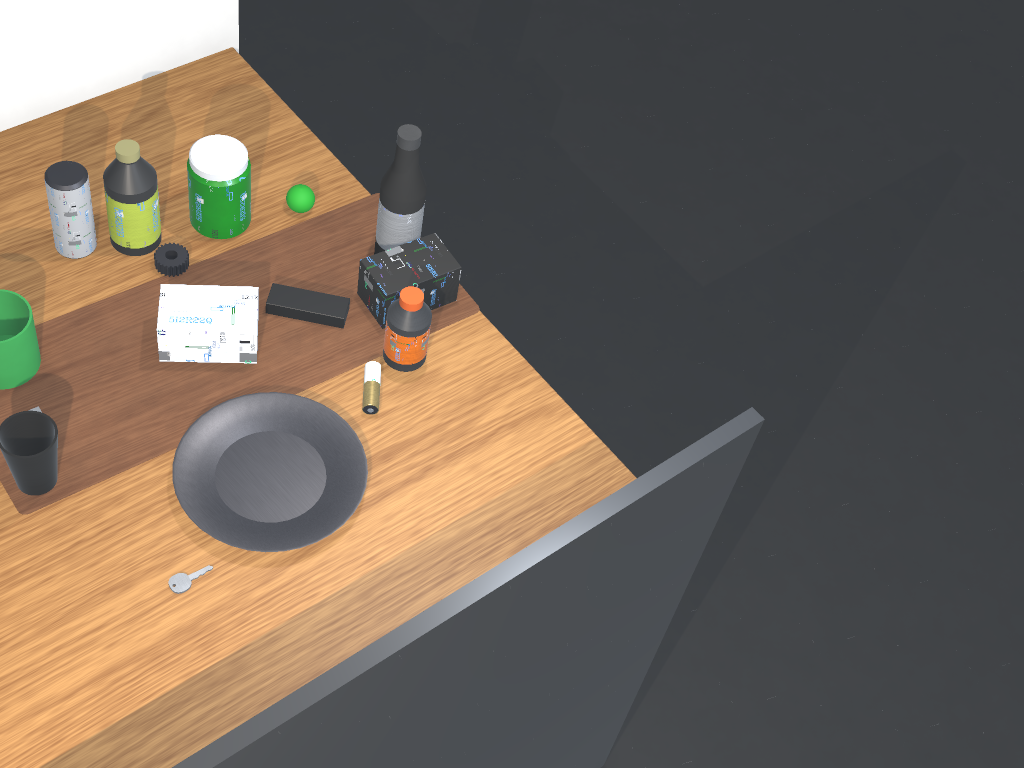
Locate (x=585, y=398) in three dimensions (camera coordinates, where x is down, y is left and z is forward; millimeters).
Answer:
(28, -140, 2750)

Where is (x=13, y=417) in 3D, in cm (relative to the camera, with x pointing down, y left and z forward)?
(3.8, 56.4, 163.3)

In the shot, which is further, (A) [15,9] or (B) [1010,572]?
(B) [1010,572]

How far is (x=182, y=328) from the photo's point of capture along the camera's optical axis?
1.775 m

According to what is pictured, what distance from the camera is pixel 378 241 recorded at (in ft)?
6.350

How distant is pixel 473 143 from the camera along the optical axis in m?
3.139

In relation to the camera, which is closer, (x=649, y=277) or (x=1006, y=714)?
(x=1006, y=714)

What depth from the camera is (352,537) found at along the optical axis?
5.585 ft

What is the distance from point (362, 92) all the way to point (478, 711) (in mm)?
1875

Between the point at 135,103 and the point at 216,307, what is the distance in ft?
1.524

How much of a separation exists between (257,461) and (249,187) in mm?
399

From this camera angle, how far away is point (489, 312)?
284.9cm

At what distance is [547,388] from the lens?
74.02 inches

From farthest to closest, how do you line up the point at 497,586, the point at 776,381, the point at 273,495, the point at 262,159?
the point at 776,381, the point at 262,159, the point at 273,495, the point at 497,586

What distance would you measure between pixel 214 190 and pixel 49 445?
0.412m

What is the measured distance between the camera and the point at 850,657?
8.146ft

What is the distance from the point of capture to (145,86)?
2122mm
